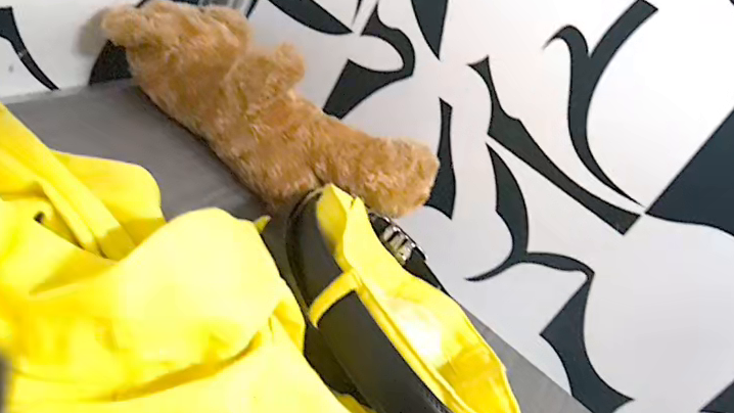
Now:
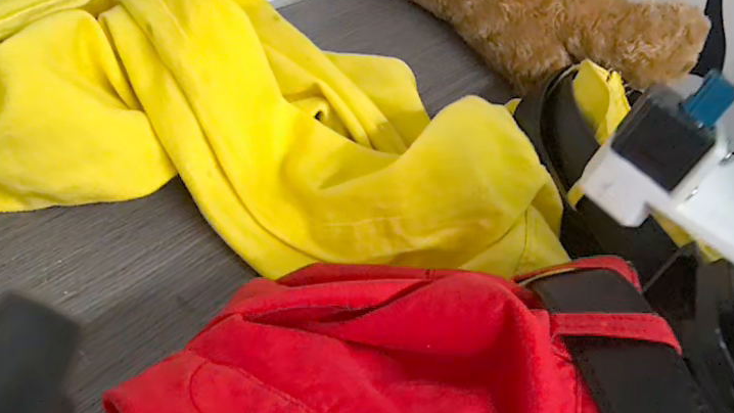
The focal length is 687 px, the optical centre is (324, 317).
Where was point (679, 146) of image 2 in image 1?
moved
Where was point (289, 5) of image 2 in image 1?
[25, 103]
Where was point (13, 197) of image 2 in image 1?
out of view
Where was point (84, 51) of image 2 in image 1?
out of view
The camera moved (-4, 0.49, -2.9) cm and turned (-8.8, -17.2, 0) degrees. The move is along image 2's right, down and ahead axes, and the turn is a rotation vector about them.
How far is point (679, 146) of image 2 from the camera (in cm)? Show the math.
Match in image 1: it moved, so can't triangulate
Depth ≈ 26.6 cm
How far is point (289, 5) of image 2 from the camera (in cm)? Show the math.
Match in image 1: (25, 103)
Lens distortion: small, but non-square pixels can throw off triangulation
Depth ≈ 62.1 cm
